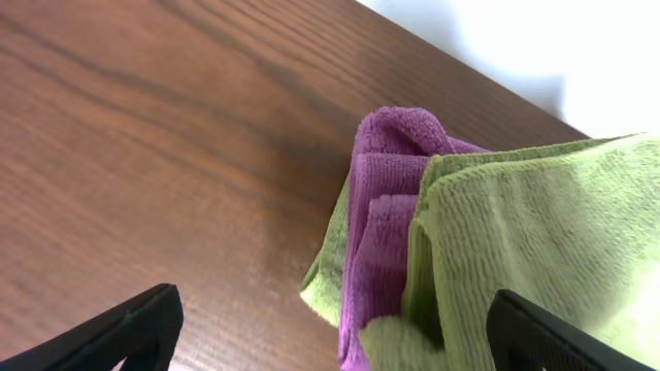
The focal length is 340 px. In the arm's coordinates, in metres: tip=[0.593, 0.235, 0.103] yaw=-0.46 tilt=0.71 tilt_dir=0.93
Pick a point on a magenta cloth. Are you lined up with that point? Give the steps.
Magenta cloth: pixel (402, 137)
Going straight down, the gripper lands at: (304, 285)
Error right in the image ≈ 0.047 m
Error up in the image ≈ 0.077 m
Image right, in the arm's axes = (cos(yaw), sin(yaw)) = (cos(-0.46), sin(-0.46)) = (0.896, -0.444)
Image up, in the arm's axes = (-sin(yaw), cos(yaw)) = (0.444, 0.896)
Move = error right × image right + error up × image up = 0.047 × (0.896, -0.444) + 0.077 × (0.444, 0.896) = (0.076, 0.048) m
Goal = tip + move = (0.593, 0.235) + (0.076, 0.048) = (0.669, 0.283) m
Length of the move = √(0.076² + 0.048²) = 0.090 m
Lined up (within 0.02 m)? 0.090 ≥ 0.02, so no
